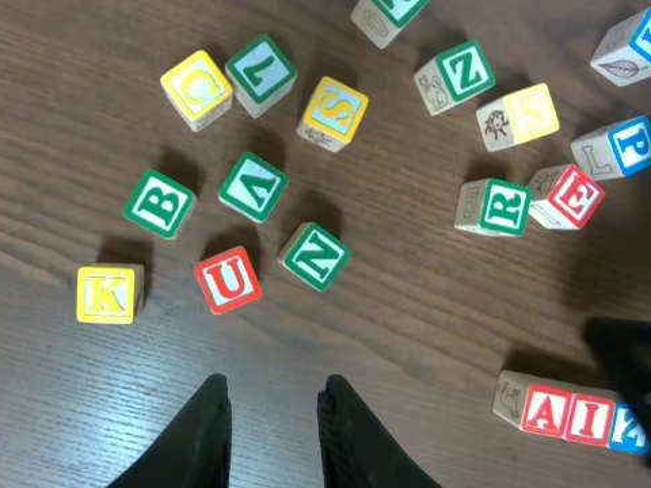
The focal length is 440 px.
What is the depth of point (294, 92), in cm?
27.7
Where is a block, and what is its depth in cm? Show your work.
Location: (197, 87)
Edges: (174, 107), (221, 74)
Span in pixels = √((221 - 174)² + (107 - 74)²) = 57 px
Real span ≈ 3.1 cm
Depth = focal length × real span / span in pixels = 440 × 3.1 / 57 = 23.9 cm
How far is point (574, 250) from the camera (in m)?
0.299
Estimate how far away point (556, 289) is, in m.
0.299
